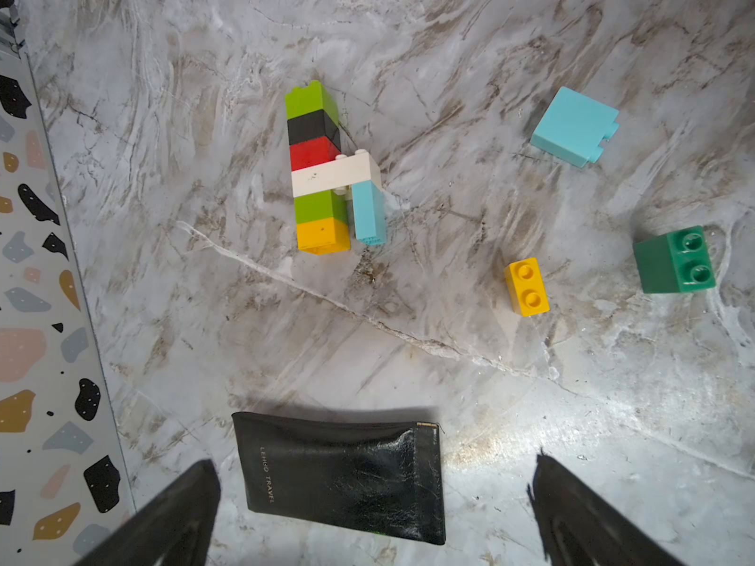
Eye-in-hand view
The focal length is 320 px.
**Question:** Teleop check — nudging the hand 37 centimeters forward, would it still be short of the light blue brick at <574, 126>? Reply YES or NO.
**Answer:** NO

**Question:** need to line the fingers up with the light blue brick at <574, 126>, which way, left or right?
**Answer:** right

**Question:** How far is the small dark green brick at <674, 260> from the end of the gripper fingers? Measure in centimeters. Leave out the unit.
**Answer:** 19.7

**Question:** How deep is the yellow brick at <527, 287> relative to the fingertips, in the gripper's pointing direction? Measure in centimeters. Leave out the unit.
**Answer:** 11.4

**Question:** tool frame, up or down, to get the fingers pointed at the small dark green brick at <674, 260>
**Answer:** up

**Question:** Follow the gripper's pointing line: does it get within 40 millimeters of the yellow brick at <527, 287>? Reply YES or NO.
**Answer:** NO

